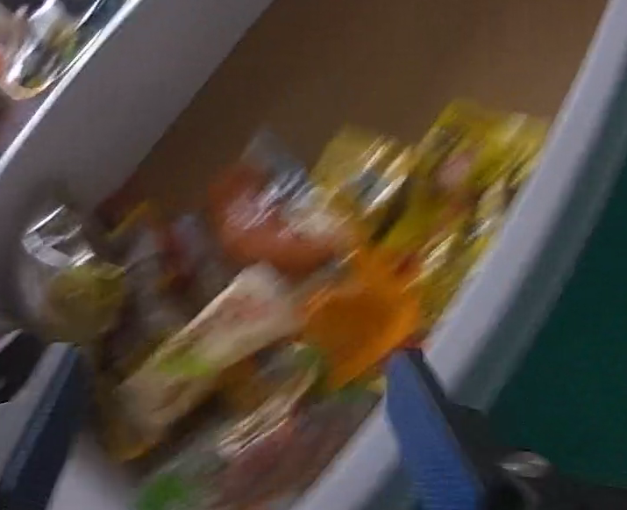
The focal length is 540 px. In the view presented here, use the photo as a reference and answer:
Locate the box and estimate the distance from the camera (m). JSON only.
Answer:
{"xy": [614, 45], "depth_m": 0.188}

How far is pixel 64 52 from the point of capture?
58.7 cm

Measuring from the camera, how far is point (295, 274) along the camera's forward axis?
0.29 meters

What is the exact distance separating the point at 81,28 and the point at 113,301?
1.475 ft

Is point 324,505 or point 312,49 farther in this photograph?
point 312,49

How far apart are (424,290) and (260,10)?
291 mm

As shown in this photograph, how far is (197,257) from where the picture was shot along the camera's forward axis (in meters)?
0.33

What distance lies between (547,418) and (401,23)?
27.8 cm

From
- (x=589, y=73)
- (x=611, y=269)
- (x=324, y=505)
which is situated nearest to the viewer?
(x=324, y=505)

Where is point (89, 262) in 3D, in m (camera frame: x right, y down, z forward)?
(-0.124, 0.006, 0.283)

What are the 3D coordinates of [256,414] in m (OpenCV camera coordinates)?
(-0.028, 0.084, 0.274)

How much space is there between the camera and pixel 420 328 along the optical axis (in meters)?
0.26

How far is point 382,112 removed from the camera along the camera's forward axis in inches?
13.26

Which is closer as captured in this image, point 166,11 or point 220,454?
point 220,454

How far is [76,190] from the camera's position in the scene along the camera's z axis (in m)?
0.37

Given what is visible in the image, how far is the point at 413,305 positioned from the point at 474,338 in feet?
0.29

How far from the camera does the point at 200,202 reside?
0.36 metres

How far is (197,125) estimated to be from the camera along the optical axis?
398 mm
